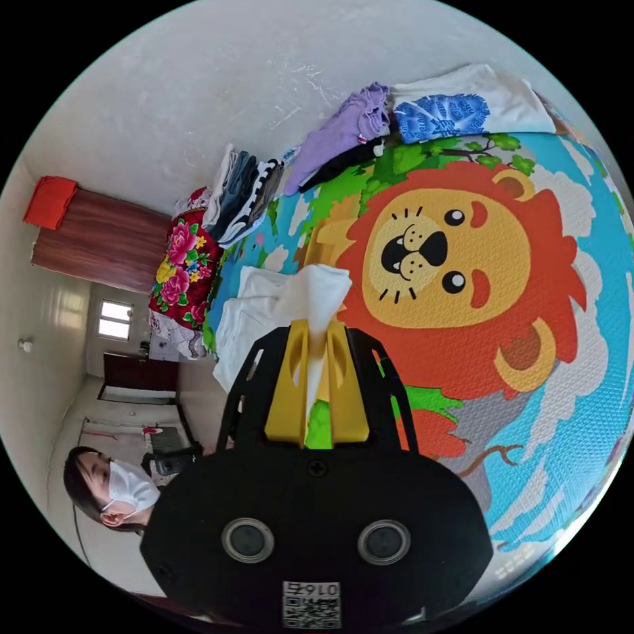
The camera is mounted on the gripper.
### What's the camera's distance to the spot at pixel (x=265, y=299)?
59.9 cm

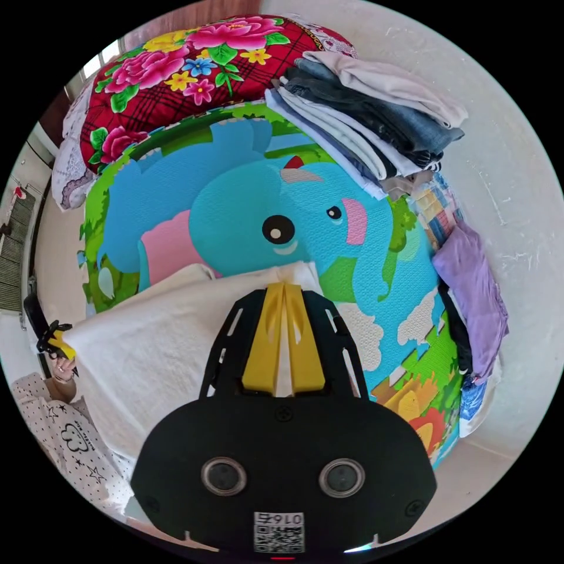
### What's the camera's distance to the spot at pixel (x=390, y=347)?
28.6 cm

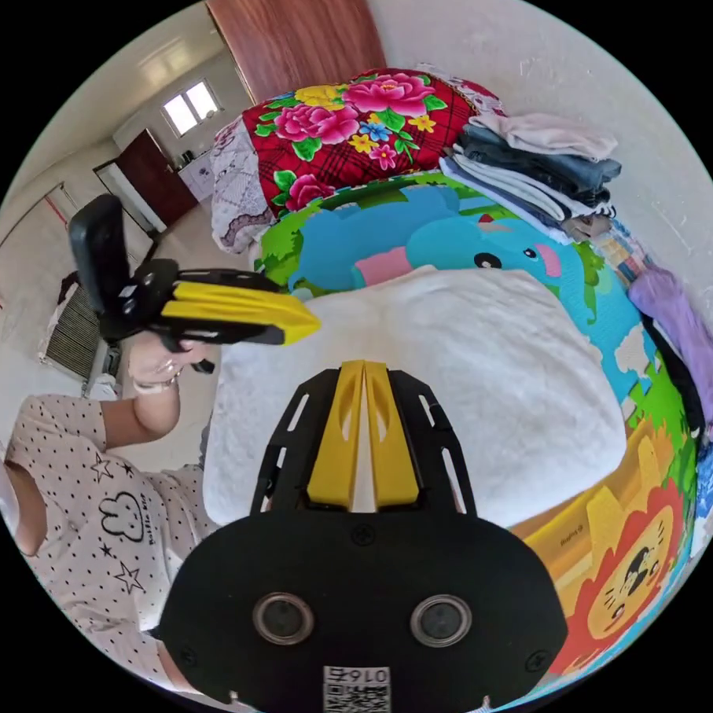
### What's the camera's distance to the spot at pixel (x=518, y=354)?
25.4 cm

